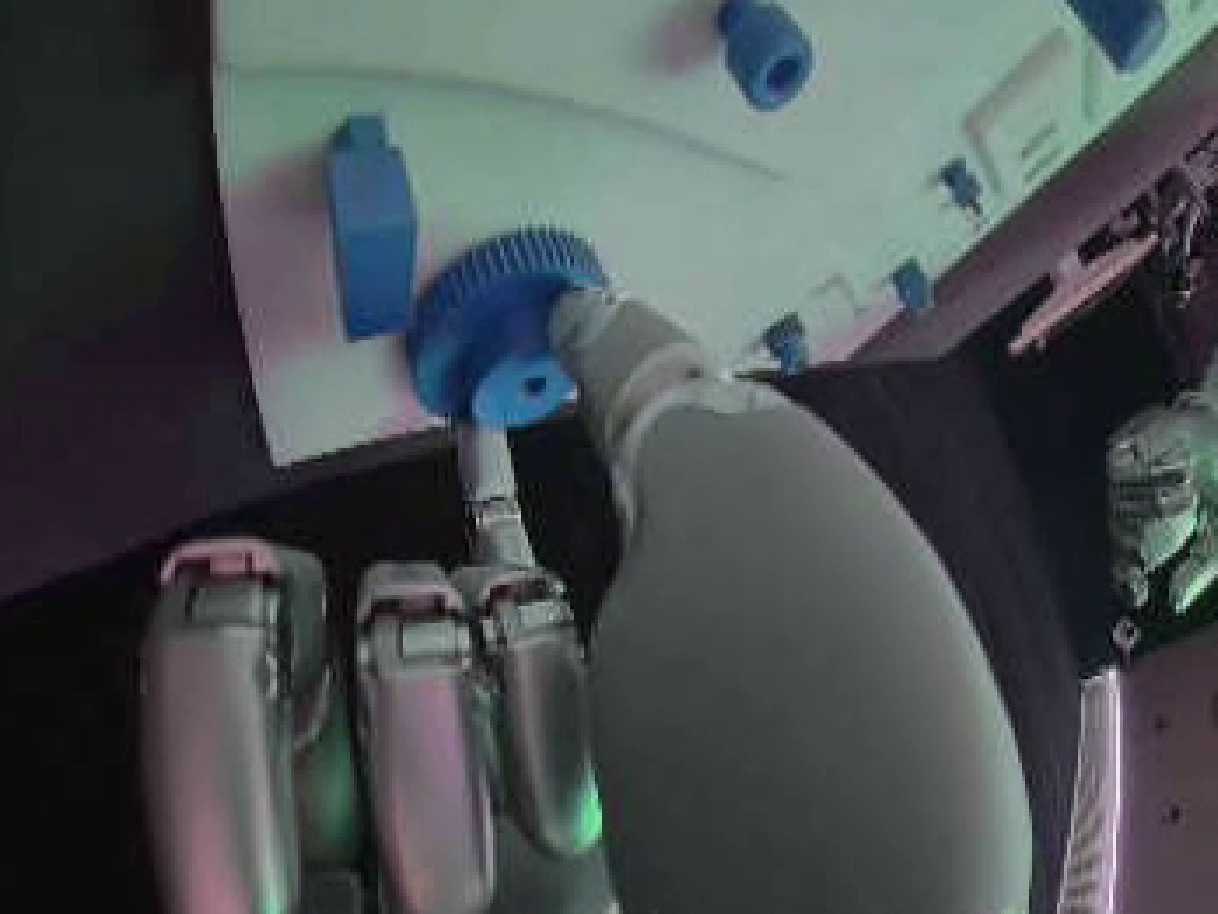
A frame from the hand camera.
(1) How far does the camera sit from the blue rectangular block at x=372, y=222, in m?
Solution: 0.057 metres.
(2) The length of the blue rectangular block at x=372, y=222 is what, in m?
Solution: 0.031 metres.
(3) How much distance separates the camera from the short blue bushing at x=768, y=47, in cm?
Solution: 5.7 centimetres.
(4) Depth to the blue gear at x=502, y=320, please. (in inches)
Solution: 4.4 inches.
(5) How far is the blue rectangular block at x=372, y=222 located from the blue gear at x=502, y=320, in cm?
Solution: 5.6 centimetres.
